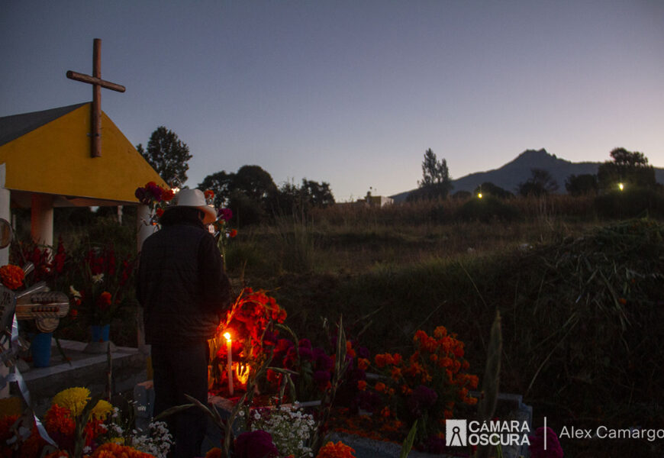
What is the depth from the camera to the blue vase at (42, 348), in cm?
431.2
